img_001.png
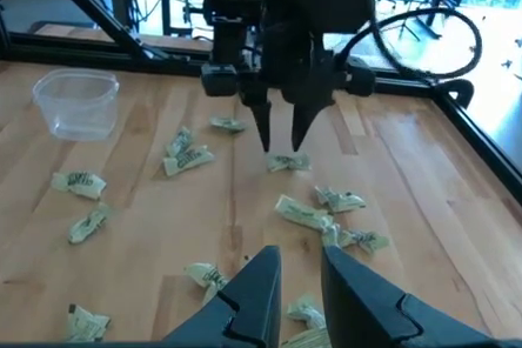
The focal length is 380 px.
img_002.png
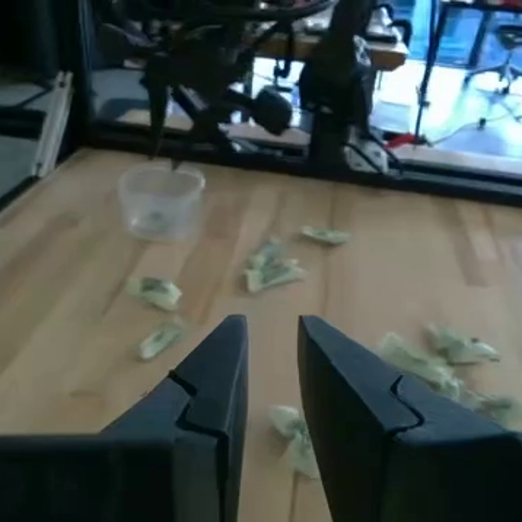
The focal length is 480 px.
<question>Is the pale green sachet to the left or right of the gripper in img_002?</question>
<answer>left</answer>
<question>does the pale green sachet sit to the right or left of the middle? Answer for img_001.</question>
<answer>left</answer>
